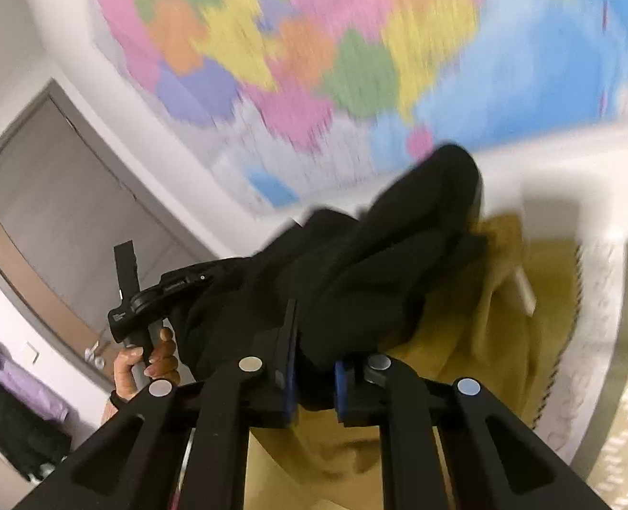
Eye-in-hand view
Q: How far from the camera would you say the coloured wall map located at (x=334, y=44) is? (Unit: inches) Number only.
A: 7.5
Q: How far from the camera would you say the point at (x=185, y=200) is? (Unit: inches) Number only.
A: 41.1
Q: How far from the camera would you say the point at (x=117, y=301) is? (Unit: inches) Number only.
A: 43.0
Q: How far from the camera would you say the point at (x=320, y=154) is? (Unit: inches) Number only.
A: 13.3
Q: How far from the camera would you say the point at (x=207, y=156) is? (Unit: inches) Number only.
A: 22.4
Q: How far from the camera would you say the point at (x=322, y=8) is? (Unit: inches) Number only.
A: 6.4
